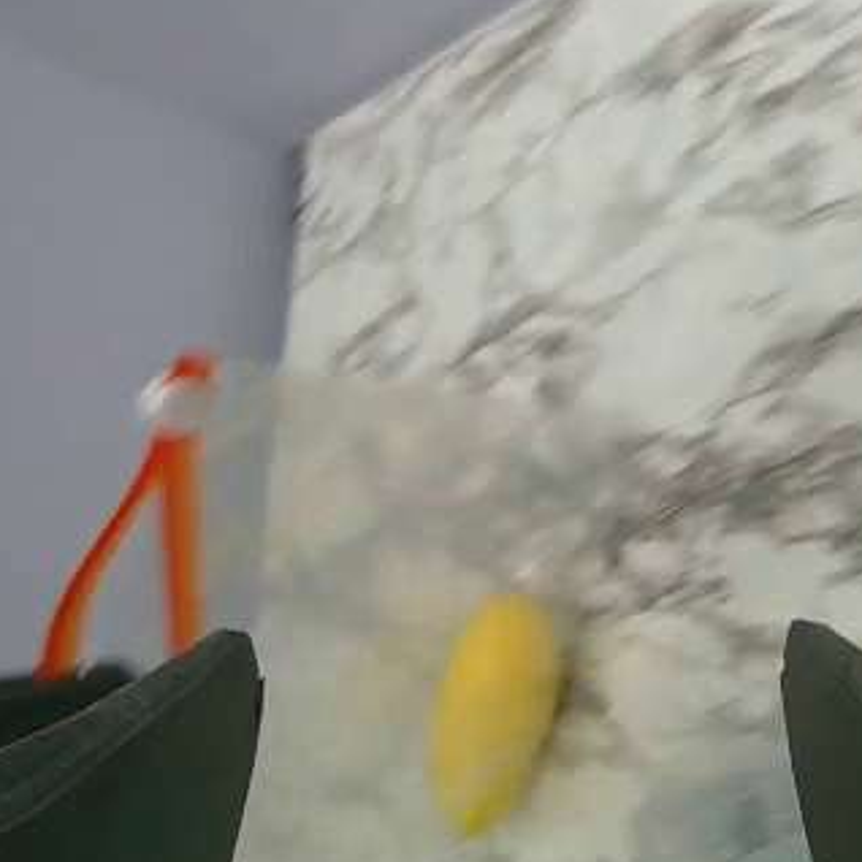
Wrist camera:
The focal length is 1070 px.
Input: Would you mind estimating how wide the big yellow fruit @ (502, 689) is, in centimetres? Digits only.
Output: 5.4
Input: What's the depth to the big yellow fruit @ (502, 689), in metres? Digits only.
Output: 0.501
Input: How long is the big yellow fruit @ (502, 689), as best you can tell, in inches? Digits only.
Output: 4.7
